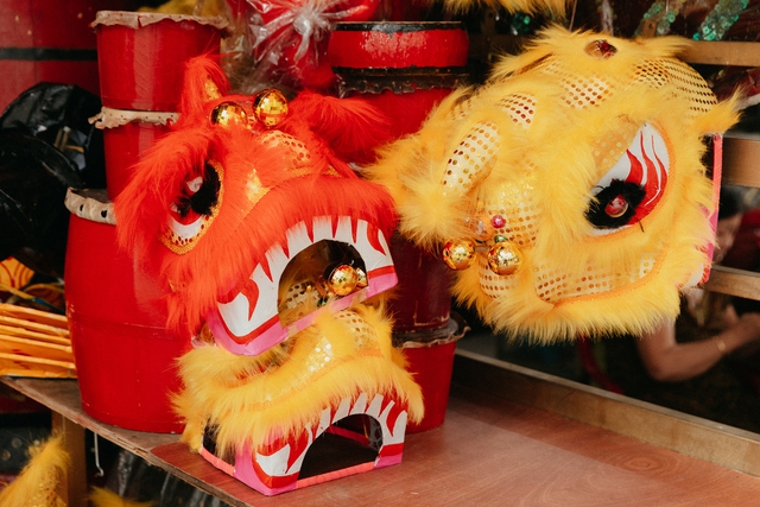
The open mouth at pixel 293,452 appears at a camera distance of 1.31 m.
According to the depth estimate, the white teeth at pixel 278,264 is 1.26 m from the camera.
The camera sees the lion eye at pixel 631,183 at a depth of 1.25 m.
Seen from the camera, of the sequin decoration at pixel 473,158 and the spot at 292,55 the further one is the spot at 292,55.
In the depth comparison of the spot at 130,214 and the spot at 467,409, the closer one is the spot at 130,214.
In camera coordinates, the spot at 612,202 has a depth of 1.25 m.
